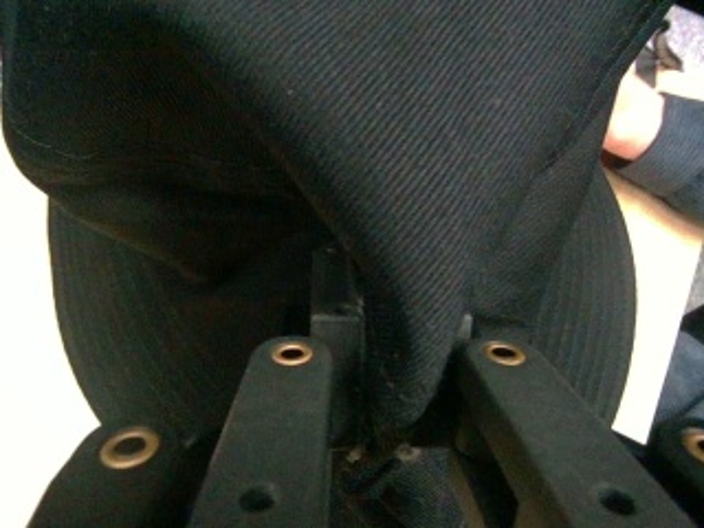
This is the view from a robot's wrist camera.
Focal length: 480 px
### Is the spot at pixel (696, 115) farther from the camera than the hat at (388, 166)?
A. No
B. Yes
B.

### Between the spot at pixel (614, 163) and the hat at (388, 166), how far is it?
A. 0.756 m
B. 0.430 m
B.

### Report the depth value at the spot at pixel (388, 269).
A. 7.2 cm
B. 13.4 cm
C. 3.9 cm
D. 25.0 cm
A.

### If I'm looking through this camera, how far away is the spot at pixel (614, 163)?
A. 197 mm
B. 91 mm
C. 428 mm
C.

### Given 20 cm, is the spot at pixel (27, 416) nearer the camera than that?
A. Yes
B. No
B.

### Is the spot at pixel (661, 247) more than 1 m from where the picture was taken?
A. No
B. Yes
A.

